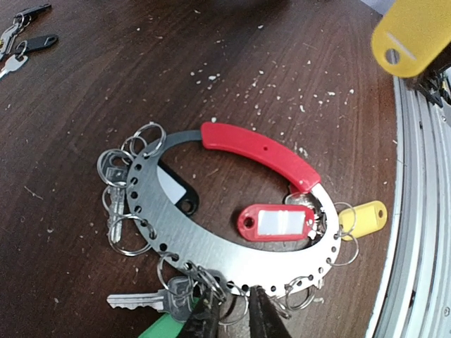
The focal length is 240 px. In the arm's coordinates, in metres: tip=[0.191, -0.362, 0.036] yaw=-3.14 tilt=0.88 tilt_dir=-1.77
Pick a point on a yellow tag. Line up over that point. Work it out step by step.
Yellow tag: pixel (416, 27)
Going straight down, the gripper lands at: (222, 292)
Offset right in the image ≈ 0.037 m
Offset up in the image ≈ 0.073 m
Image right, in the arm's axes = (cos(yaw), sin(yaw)) = (cos(-3.14), sin(-3.14)) = (-1.000, -0.002)
Image up, in the arm's axes = (-sin(yaw), cos(yaw)) = (0.002, -1.000)
Move = offset right × image right + offset up × image up = 0.037 × (-1.000, -0.002) + 0.073 × (0.002, -1.000) = (-0.037, -0.073) m
Goal = tip + move = (0.191, -0.362) + (-0.037, -0.073) = (0.154, -0.435) m
Distance to move = √((-0.037)² + (-0.073)²) = 0.082 m
Lined up to begin with (within 0.02 m)? 0.082 ≥ 0.02, so no
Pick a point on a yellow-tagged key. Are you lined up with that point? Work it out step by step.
Yellow-tagged key: pixel (371, 214)
Going straight down, the gripper lands at: (222, 292)
Offset right in the image ≈ 0.106 m
Offset up in the image ≈ 0.046 m
Image right, in the arm's axes = (cos(yaw), sin(yaw)) = (cos(-3.14), sin(-3.14)) = (-1.000, -0.002)
Image up, in the arm's axes = (-sin(yaw), cos(yaw)) = (0.002, -1.000)
Move = offset right × image right + offset up × image up = 0.106 × (-1.000, -0.002) + 0.046 × (0.002, -1.000) = (-0.106, -0.046) m
Goal = tip + move = (0.191, -0.362) + (-0.106, -0.046) = (0.085, -0.408) m
Distance to move = √((-0.106)² + (-0.046)²) = 0.116 m
Lined up (within 0.02 m)? 0.116 ≥ 0.02, so no
